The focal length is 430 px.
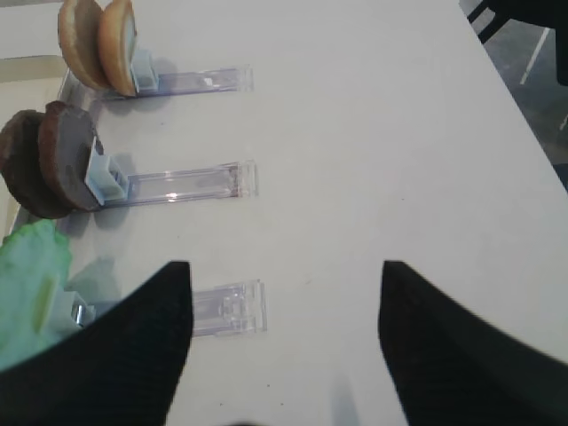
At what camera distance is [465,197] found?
0.39 m

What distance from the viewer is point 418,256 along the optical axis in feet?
1.15

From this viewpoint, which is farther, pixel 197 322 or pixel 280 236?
pixel 280 236

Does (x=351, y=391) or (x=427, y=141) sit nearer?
(x=351, y=391)

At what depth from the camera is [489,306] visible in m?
0.33

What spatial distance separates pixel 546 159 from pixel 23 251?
17.09 inches

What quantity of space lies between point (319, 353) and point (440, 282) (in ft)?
0.36

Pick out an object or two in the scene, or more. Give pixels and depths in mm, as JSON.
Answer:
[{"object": "loose lettuce", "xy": [31, 284], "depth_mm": 281}, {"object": "counter", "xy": [382, 133], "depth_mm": 435}, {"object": "meat patties", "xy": [53, 160], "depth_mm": 317}]

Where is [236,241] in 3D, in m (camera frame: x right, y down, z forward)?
(-0.042, 0.036, 0.367)

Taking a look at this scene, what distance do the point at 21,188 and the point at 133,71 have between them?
0.18 m

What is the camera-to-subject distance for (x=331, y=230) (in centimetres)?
36.9

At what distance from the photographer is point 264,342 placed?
1.034ft

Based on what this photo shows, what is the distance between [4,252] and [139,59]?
0.26 metres

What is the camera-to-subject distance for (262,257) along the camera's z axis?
35.6 cm

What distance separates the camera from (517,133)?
0.43 metres

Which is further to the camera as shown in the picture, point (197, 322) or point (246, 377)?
point (197, 322)

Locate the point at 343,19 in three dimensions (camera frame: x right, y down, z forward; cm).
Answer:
(7.3, -22.9, 55.6)

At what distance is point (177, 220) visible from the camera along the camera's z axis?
1.253 ft
